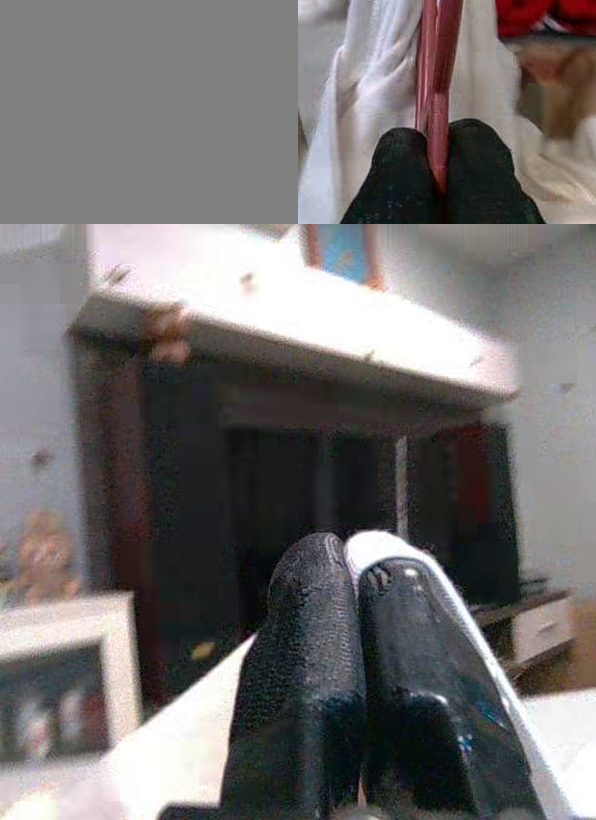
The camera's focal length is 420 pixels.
Estimate the true distance between the point at x=380, y=24 and the point at x=314, y=65. Round it.
Answer:
0.27 m.
Roughly how far is the point at x=480, y=176 from the point at x=547, y=140 in the actual scene? Round it.
Answer:
0.22 m.
whats closer to the camera the point at x=547, y=140 or the point at x=383, y=7
Answer:
The point at x=383, y=7.
How distant is the point at x=522, y=148 from the point at x=383, y=7? Round it.
Answer:
0.15 m.
